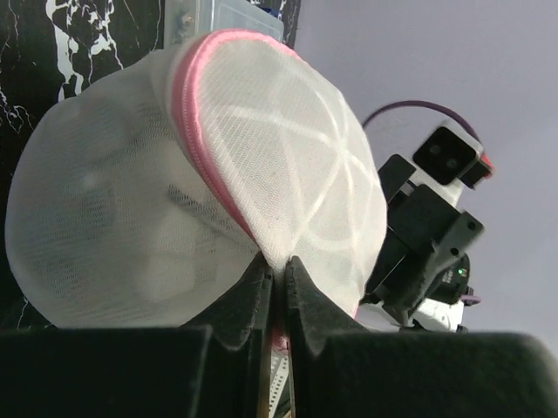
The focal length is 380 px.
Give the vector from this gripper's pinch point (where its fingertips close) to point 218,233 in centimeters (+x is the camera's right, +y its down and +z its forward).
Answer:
(-2.4, -0.9, 0.3)

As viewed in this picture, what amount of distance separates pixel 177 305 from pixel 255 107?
8.3 cm

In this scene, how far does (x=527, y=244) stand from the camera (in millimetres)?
713

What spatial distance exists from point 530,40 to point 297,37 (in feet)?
1.343

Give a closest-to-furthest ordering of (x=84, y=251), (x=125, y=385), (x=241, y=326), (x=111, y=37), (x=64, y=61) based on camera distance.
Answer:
(x=125, y=385) < (x=241, y=326) < (x=84, y=251) < (x=64, y=61) < (x=111, y=37)

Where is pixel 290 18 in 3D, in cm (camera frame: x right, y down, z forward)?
(2.0, -32.1, 63.6)

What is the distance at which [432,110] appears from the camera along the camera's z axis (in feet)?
2.301

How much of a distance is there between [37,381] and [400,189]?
0.998 feet

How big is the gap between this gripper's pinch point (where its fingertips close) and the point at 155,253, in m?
0.049

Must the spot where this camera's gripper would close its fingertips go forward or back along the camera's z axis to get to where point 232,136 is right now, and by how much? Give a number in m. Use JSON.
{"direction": "back", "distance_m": 0.022}

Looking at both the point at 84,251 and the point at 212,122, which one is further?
the point at 84,251

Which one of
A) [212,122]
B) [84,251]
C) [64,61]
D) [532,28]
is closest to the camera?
[212,122]

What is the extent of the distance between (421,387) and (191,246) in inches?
5.15

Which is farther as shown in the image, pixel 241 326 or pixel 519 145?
pixel 519 145

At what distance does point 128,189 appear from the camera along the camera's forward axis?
6.05 inches

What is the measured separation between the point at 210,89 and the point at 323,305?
83 millimetres

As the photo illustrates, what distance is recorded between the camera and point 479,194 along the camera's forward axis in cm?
71.3

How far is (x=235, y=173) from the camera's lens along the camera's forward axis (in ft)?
0.400

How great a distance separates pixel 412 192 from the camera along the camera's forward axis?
30.8cm

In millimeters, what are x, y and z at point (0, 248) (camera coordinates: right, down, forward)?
(-158, 23, 213)

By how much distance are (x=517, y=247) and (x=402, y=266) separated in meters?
0.568

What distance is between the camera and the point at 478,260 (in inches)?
29.54

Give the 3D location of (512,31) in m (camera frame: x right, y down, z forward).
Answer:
(0.400, -0.304, 0.635)

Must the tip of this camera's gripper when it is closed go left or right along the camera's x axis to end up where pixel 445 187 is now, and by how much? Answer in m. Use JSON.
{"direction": "right", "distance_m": 0.144}

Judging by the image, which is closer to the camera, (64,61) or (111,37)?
(64,61)

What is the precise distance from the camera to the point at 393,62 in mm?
702

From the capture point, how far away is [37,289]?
0.160 m
